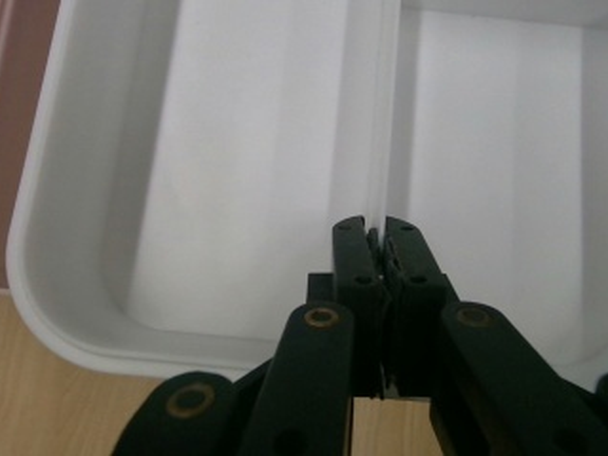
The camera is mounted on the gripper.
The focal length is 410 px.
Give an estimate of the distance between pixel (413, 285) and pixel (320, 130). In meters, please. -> I get 0.134 meters.
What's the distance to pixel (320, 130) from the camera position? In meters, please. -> Looks like 0.198 meters.
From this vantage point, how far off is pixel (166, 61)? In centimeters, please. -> Its depth is about 20.9 centimeters.
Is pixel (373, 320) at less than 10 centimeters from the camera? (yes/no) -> yes
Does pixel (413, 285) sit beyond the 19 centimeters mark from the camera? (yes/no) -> no
